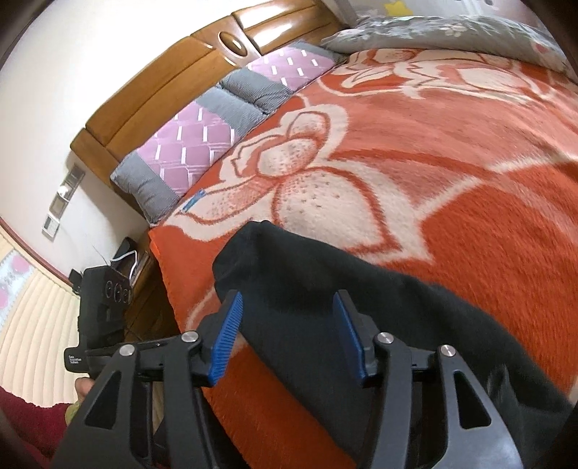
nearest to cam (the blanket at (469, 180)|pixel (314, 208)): the blanket at (469, 180)
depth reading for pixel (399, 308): 16.5 centimetres
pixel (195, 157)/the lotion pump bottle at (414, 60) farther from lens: no lotion pump bottle visible
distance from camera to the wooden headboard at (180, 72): 71.3 centimetres
